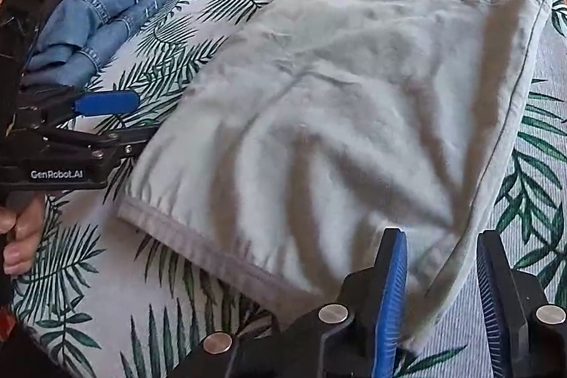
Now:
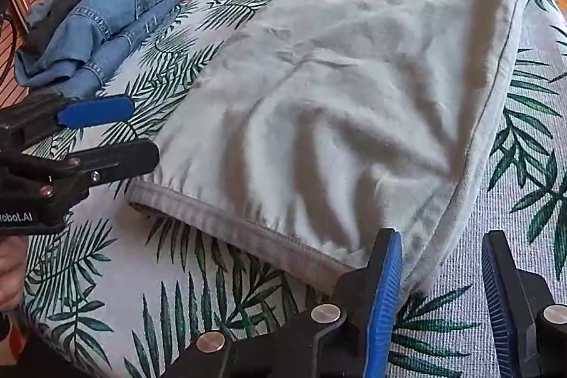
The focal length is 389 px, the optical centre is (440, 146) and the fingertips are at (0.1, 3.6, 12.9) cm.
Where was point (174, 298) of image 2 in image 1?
[162, 324]
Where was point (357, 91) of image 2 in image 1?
[357, 116]
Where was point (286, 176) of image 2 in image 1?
[278, 210]
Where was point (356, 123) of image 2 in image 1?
[354, 158]
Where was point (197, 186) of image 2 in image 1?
[186, 210]
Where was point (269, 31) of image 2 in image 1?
[269, 36]
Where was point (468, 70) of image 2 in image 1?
[478, 102]
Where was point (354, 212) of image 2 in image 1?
[347, 260]
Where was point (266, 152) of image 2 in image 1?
[258, 179]
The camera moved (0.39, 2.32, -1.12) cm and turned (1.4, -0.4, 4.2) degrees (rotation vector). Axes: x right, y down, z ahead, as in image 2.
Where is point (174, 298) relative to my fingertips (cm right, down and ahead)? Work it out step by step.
Same point in image 1: (162, 324)
Lens distortion: too large to triangulate
Estimated depth ≈ 14.0 cm
Right of the camera ≈ -12.4 cm
Down from the camera ≈ 7.1 cm
From the fingertips = (right, down, depth) - fingertips = (-12.4, 7.1, 14.0) - (0.1, 3.6, 12.9) = (-12.5, 3.5, 1.1) cm
Would the fingertips close on that exact spot? no
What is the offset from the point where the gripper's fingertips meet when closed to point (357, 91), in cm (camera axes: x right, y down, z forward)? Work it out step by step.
Same point in image 1: (357, 116)
Lens distortion: small
Without the rotation = (357, 116) rotated by (-1.4, 0.4, -4.2) degrees = (358, 132)
Parallax in y = 132 - 91 = 41 px
Pixels from centre = 132 - 146 = -14 px
Depth = (focal length × move down - pixels from centre × move ahead) / parallax = (389 × 2.32 - (-14) × (-1.12)) / 41 = (902.48 - 15.68) / 41 = 886.8 / 41 = 21.6 cm
Right of the camera = (x - centre x) × depth / focal length = (357 - 440) × 21.6 / 389 = -4.6 cm
Down from the camera = (y - centre y) × depth / focal length = (91 - 146) × 21.6 / 389 = -3.1 cm
From the fingertips = (right, down, depth) - fingertips = (-4.6, -3.1, 21.6) - (0.1, 3.6, 12.9) = (-4.7, -6.7, 8.7) cm
Would the fingertips close on that exact spot? no
